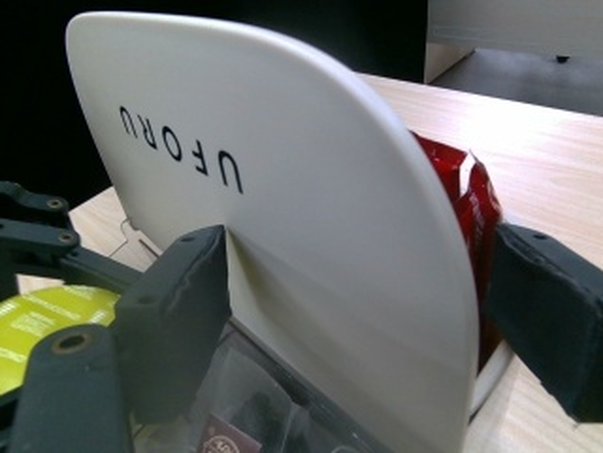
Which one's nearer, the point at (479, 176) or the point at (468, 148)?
point at (479, 176)

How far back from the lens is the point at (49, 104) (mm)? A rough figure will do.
715

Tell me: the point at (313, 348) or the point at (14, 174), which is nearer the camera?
point at (313, 348)

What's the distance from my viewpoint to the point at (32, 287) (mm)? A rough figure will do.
384

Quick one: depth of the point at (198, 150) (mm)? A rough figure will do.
96

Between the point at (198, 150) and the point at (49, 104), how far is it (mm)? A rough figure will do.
762

